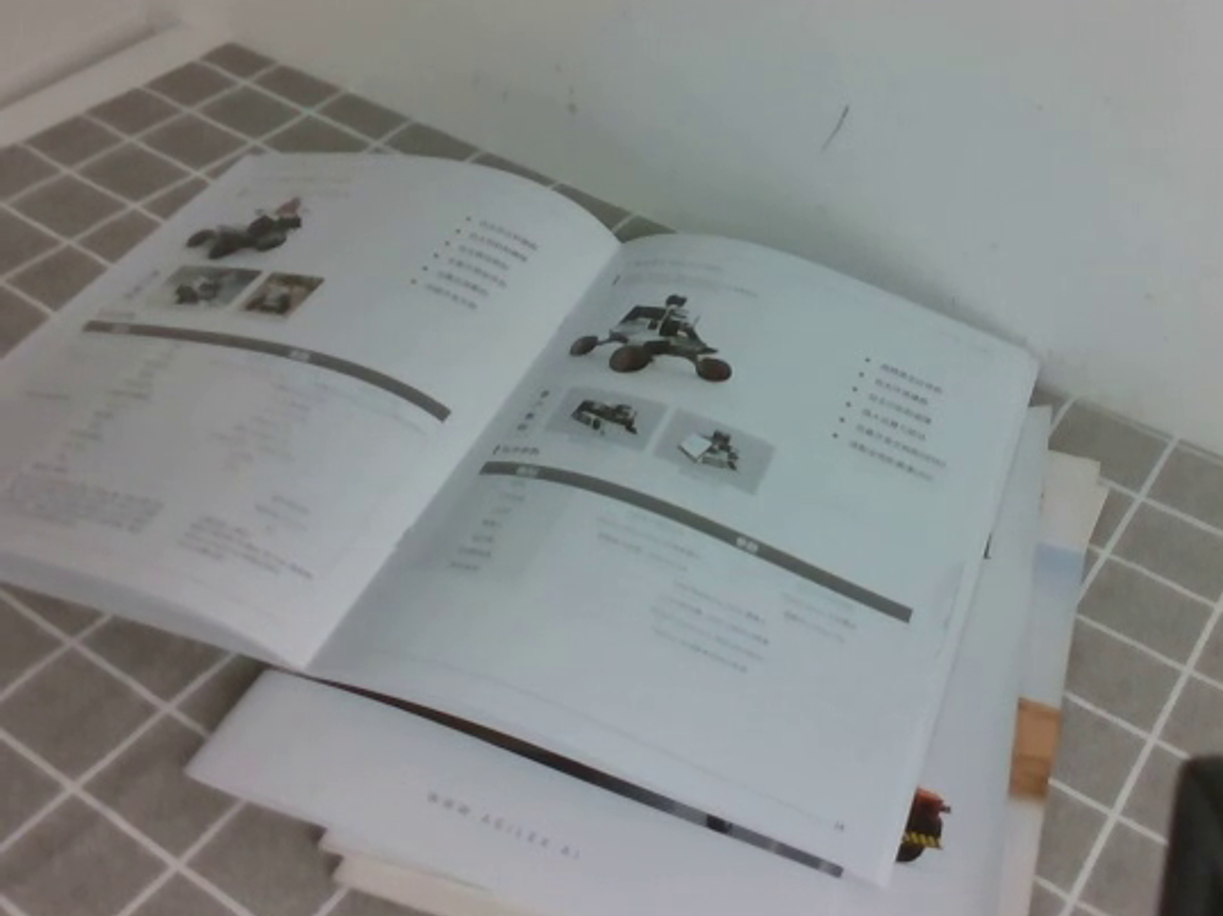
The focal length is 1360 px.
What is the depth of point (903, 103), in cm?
59.0
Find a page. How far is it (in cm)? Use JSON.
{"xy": [239, 417], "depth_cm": 54.5}
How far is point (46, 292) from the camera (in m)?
0.630
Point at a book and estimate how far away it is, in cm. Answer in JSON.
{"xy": [639, 508], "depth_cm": 52.7}
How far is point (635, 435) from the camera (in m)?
0.554
